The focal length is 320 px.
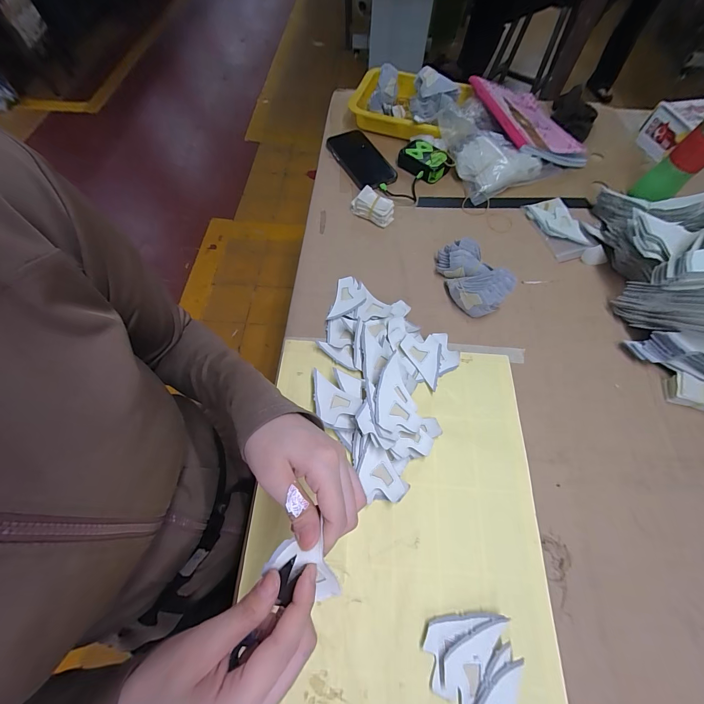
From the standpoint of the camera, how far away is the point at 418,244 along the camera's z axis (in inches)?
21.15

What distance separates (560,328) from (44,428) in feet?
1.861

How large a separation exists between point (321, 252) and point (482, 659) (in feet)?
1.748

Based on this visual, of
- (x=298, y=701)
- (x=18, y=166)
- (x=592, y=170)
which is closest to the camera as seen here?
(x=18, y=166)

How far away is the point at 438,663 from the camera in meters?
0.292

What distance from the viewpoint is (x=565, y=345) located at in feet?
1.486

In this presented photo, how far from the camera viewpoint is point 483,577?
1.063 feet

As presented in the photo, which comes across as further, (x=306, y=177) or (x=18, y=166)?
(x=306, y=177)

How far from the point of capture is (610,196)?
518mm

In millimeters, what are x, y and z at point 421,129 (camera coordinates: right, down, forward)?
(134, -424, 603)

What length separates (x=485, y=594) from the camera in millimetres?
317

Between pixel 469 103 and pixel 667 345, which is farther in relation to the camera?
pixel 469 103

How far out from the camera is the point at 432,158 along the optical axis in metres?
0.576

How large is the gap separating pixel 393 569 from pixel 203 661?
20.3cm

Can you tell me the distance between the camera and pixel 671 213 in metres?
0.457

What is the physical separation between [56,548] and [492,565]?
366 mm

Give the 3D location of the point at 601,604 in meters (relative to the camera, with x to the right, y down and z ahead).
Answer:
(0.247, 0.250, 0.313)

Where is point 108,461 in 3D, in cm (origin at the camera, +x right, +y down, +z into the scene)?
(-15.9, 7.2, 20.7)

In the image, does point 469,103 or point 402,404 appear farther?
point 469,103

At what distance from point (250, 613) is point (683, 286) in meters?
0.582

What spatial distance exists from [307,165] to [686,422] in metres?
1.709

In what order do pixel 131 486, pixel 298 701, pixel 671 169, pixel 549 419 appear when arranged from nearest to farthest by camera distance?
pixel 131 486
pixel 298 701
pixel 549 419
pixel 671 169

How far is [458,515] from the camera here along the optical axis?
1.147ft
